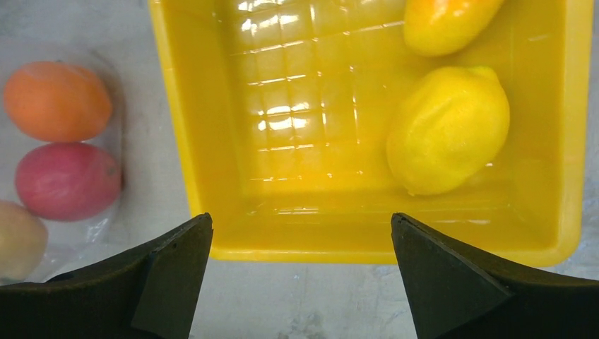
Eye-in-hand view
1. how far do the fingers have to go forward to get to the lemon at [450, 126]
around 0.052 m
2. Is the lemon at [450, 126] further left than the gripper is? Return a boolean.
false
